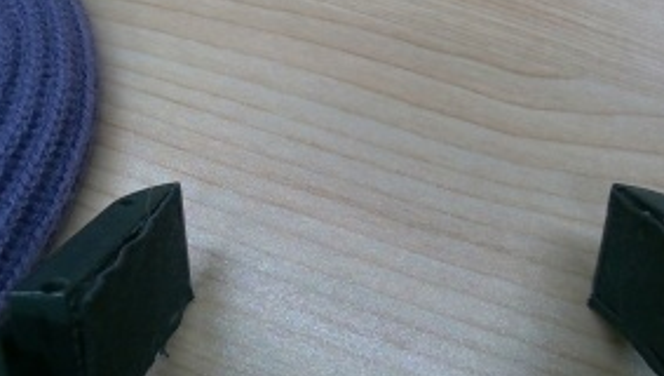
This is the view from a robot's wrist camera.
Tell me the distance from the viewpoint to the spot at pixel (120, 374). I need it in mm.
68
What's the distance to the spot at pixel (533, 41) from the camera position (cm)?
13.1
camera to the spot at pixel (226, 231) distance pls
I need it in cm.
11.0
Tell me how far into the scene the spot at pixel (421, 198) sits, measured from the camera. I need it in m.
0.112
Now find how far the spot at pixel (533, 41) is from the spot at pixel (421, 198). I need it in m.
0.056
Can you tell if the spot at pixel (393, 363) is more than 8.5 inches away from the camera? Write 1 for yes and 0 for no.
0
